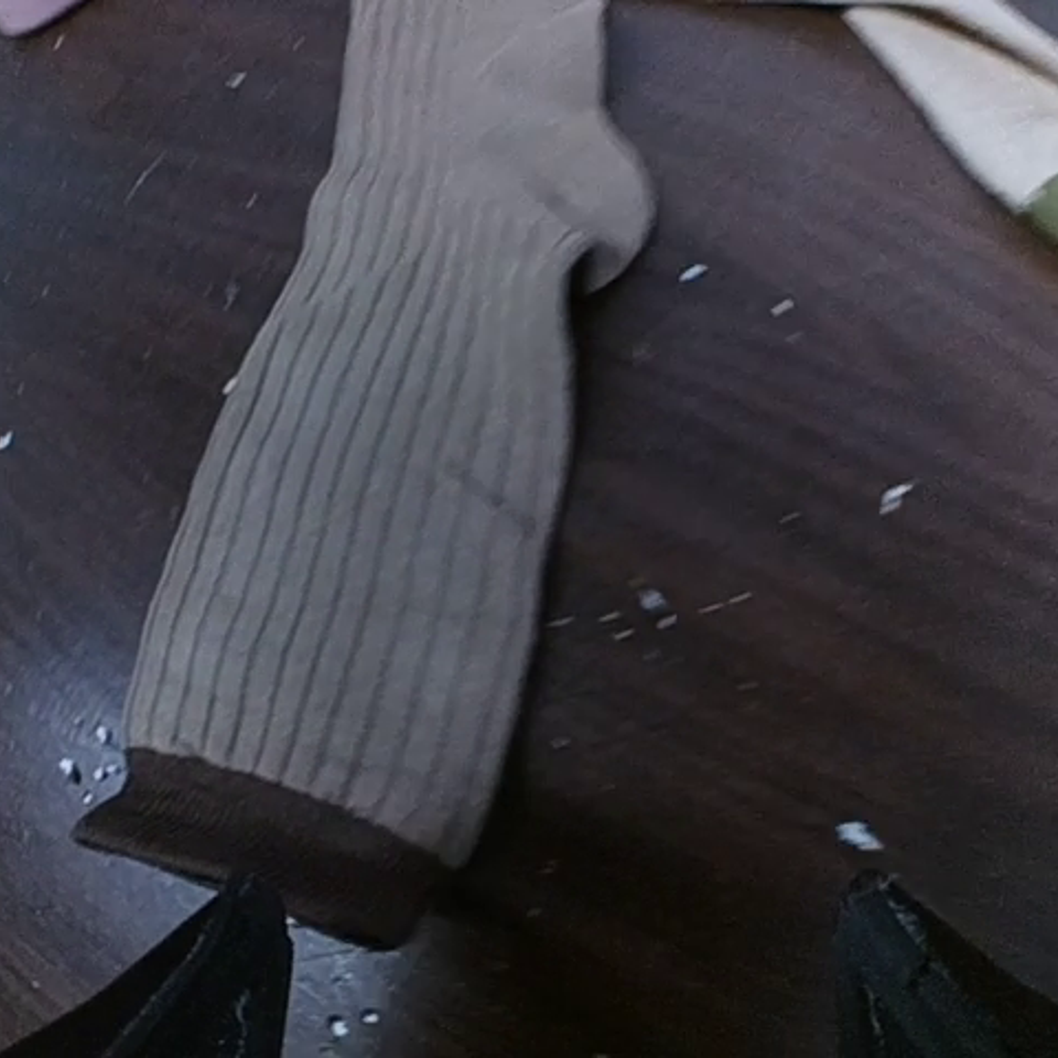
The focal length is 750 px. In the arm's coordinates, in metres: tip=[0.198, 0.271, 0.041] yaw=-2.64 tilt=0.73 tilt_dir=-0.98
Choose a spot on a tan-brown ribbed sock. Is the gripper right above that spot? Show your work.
Tan-brown ribbed sock: at (342, 627)
Going straight down, the gripper lands at: (574, 882)
Offset right in the picture ≈ -0.044 m
Offset up in the picture ≈ 0.049 m
Picture right, in the arm's axes = (cos(yaw), sin(yaw)) = (cos(-2.64), sin(-2.64)) = (-0.877, -0.481)
Picture up, in the arm's axes = (-sin(yaw), cos(yaw)) = (0.481, -0.877)
Move = offset right * picture right + offset up * picture up = -0.044 * (-0.877, -0.481) + 0.049 * (0.481, -0.877) = (0.062, -0.022) m
Target = tip + move = (0.198, 0.271) + (0.062, -0.022) = (0.260, 0.249) m
Length of the move = sqrt(0.062^2 + (-0.022)^2) = 0.066 m
Lined up (within 0.02 m)? 0.066 >= 0.02, so no
